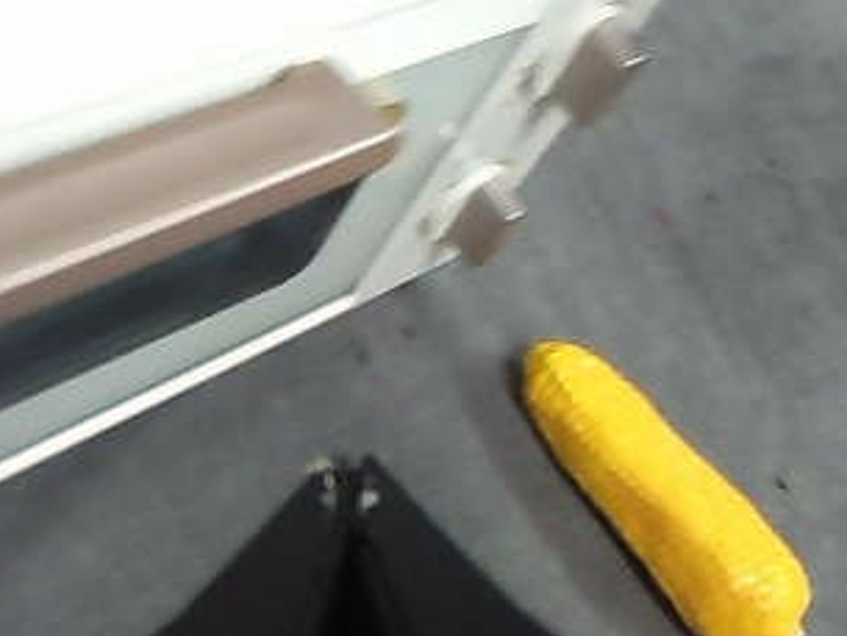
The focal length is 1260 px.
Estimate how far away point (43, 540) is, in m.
0.39
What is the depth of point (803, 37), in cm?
71.4
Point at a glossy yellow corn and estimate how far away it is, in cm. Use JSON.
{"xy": [720, 562], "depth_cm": 43.4}
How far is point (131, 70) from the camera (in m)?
0.24
